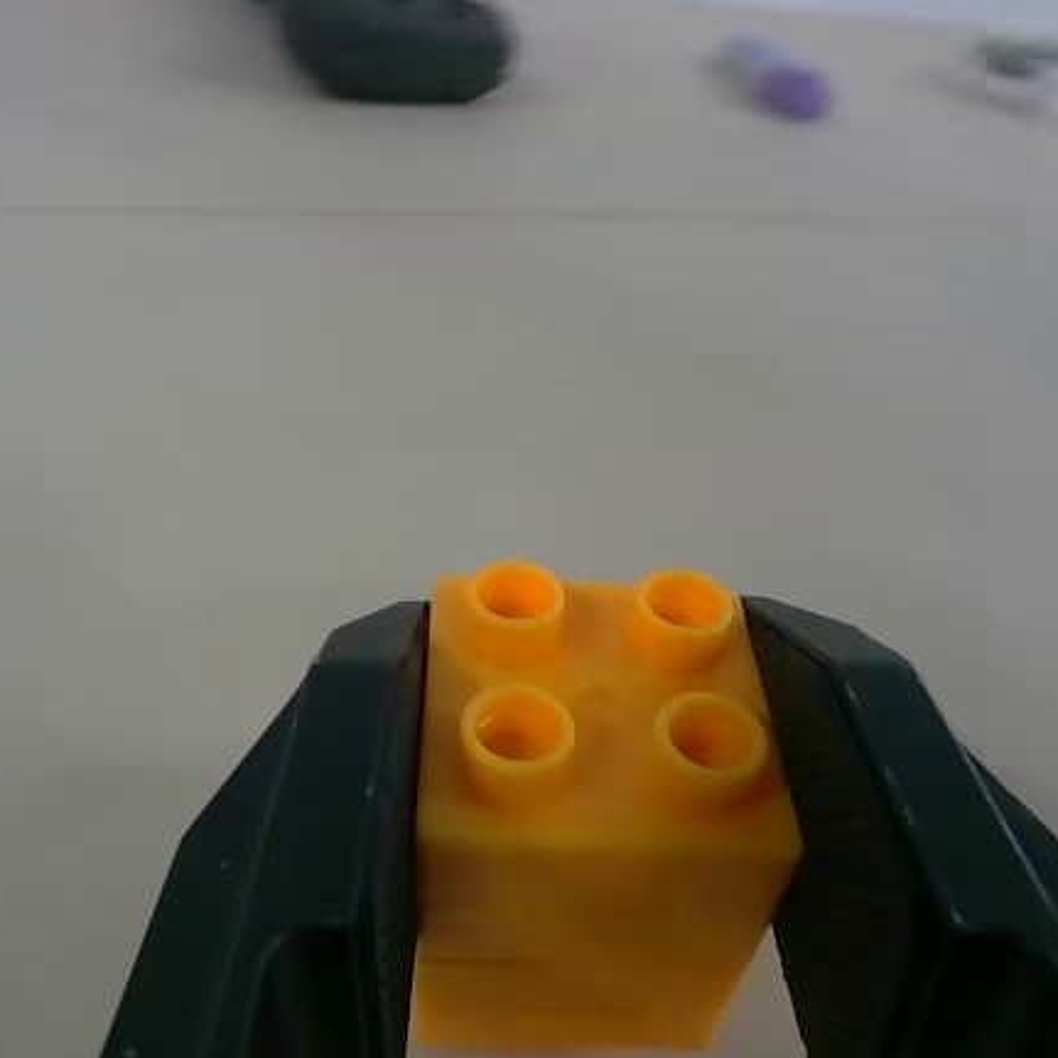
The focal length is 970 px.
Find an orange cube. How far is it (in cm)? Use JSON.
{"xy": [595, 803], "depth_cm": 7.7}
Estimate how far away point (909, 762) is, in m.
0.067
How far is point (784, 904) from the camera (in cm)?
7.9
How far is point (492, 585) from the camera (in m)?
0.091
